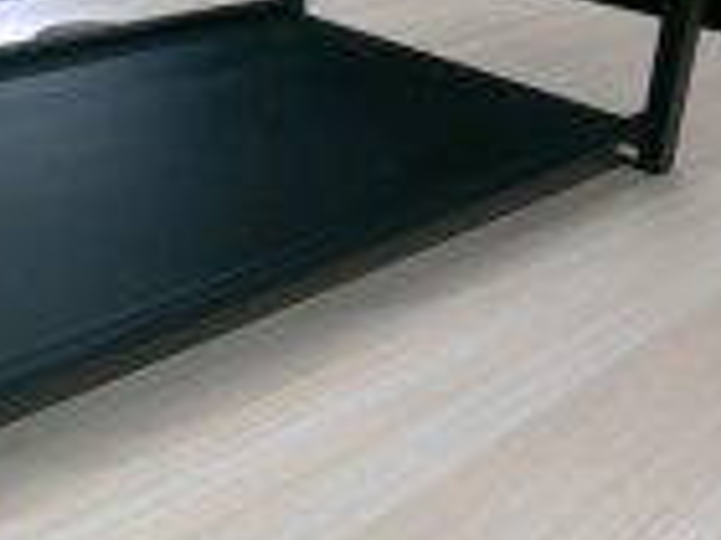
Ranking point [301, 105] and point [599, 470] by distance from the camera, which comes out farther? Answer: point [301, 105]
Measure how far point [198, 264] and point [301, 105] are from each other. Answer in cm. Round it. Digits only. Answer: 13
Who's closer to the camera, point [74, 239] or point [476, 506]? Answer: point [476, 506]
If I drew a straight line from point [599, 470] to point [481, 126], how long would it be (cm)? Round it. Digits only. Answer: 19
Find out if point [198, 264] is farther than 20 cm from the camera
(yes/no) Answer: Yes.
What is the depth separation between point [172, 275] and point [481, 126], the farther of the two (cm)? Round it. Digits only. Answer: 11
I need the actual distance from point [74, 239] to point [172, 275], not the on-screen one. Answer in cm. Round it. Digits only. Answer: 4
